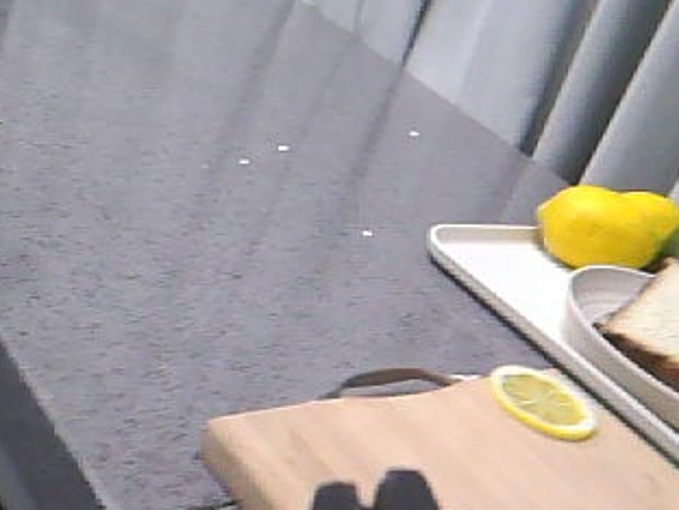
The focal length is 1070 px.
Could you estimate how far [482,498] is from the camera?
451mm

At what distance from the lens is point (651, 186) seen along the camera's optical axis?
3.324 ft

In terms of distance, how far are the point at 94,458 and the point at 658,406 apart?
1.071ft

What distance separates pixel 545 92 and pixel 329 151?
330mm

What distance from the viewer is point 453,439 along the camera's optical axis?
48.5cm

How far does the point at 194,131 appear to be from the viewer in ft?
2.55

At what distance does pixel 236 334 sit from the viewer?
0.54 m

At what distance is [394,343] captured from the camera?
593 mm

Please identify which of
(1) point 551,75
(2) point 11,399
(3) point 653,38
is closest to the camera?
(2) point 11,399

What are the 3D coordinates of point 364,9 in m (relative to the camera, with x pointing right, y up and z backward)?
(0.029, 0.284, -1.247)

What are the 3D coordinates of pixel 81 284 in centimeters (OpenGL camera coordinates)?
(-12.7, -1.4, -53.0)

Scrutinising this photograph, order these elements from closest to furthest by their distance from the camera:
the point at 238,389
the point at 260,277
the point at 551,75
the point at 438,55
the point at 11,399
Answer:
the point at 11,399 → the point at 238,389 → the point at 260,277 → the point at 551,75 → the point at 438,55

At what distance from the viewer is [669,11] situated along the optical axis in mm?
957

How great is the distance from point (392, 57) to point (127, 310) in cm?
76.3

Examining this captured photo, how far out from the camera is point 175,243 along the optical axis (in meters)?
0.61

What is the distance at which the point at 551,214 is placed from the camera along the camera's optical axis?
789 mm

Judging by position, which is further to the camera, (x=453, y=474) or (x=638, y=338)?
(x=638, y=338)

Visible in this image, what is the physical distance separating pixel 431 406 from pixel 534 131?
64.1cm

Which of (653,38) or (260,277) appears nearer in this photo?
(260,277)

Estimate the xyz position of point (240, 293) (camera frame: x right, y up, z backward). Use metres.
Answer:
(-0.054, -0.021, -0.581)

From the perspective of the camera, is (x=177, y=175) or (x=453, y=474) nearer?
(x=453, y=474)

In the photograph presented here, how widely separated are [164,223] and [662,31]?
54.9 centimetres

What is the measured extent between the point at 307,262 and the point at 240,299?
83 mm
